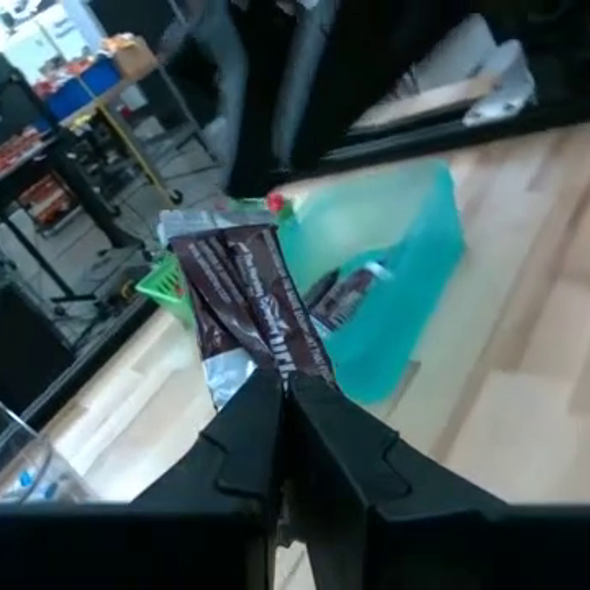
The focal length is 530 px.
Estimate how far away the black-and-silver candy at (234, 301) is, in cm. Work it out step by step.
Physical span: about 2.6 cm
Opposite edges: (195, 314), (294, 283)
Apparent span = sqrt((294 - 195)^2 + (314 - 283)^2) = 104 px
Distance = focal length * physical span / apparent span = 530 * 2.6 / 104 = 13.2 cm
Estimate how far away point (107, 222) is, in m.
3.796
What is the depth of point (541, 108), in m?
0.458
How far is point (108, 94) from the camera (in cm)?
379.3
